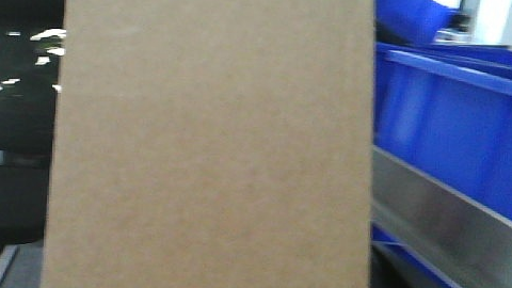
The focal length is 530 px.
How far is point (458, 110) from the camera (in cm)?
70.8
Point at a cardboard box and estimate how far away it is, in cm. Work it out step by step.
Position in the image: (206, 163)
Edge pixels: (54, 149), (370, 155)
Span in the image = sqrt((370 - 54)**2 + (155 - 149)**2) = 316 px
Actual span ~ 4.9 cm
Distance = focal length * actual span / span in the image = 530 * 4.9 / 316 = 8.2 cm
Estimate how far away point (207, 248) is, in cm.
8.3
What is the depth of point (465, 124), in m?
0.689
